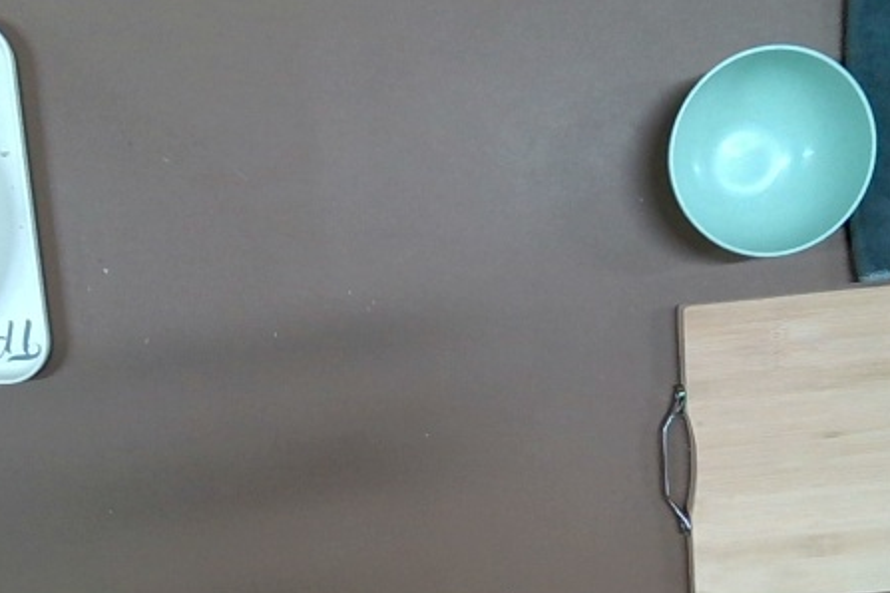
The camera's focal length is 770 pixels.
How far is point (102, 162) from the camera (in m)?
0.560
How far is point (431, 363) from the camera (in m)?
0.577
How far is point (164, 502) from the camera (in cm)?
60.3
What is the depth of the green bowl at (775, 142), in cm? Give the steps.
True size ≈ 13.3 cm
Edges: (772, 46), (772, 255)
Size in pixels = 255 − 46 = 209 px
Distance = focal length × true size ÷ size in pixels = 770 × 13.3 ÷ 209 = 49.0 cm
